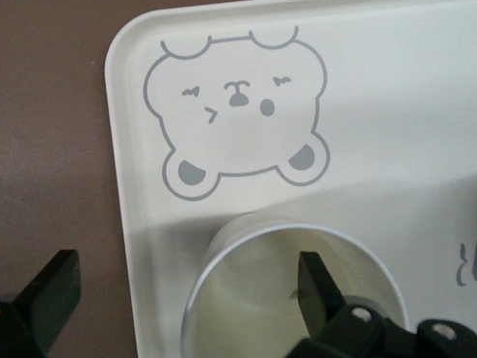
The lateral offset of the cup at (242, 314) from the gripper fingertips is 1.0 inches to the right.
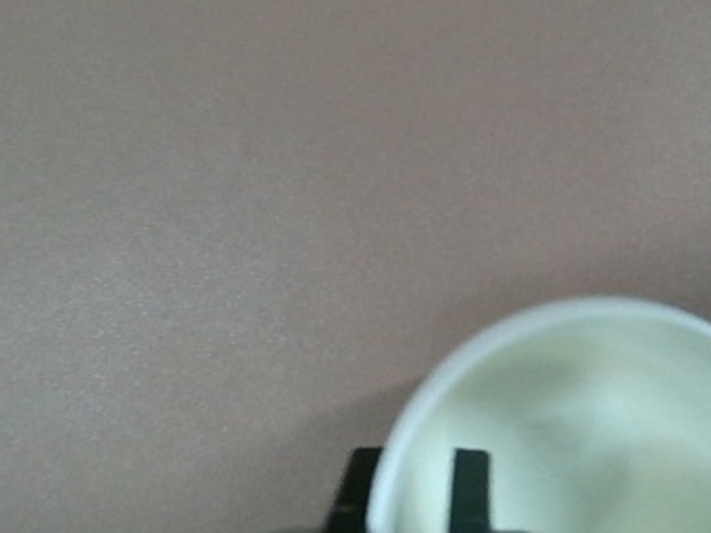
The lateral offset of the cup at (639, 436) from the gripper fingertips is 2.0 inches to the right.
